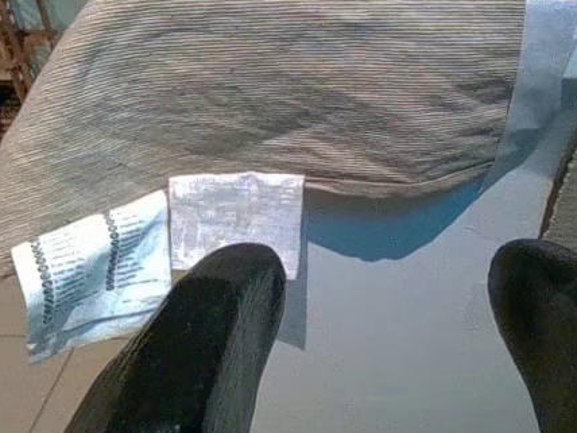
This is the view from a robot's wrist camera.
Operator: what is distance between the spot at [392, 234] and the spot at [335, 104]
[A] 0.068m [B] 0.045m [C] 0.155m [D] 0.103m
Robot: [D]
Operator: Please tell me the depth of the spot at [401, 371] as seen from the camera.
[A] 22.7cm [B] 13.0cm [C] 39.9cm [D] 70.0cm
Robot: [C]
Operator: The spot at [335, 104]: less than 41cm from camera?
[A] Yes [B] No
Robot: [A]
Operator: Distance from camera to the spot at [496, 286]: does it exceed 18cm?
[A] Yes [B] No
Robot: [B]
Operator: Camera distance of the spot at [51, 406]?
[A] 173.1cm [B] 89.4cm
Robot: [B]
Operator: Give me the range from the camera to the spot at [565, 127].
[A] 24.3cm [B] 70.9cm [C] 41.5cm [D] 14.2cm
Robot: [A]
